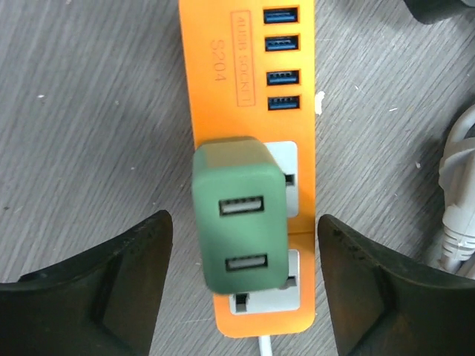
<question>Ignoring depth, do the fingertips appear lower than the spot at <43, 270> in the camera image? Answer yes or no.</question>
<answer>No.</answer>
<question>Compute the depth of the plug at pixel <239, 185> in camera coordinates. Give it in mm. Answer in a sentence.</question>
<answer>From the lens, the plug at pixel <239, 185> is about 85 millimetres away.</answer>
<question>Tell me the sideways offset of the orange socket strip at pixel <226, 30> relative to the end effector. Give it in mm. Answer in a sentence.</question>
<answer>The lateral offset of the orange socket strip at pixel <226, 30> from the gripper fingertips is 6 millimetres to the left.</answer>
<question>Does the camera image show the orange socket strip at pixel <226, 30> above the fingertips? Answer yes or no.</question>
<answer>Yes.</answer>
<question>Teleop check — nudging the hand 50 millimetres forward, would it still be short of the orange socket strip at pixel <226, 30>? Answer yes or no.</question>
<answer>No</answer>
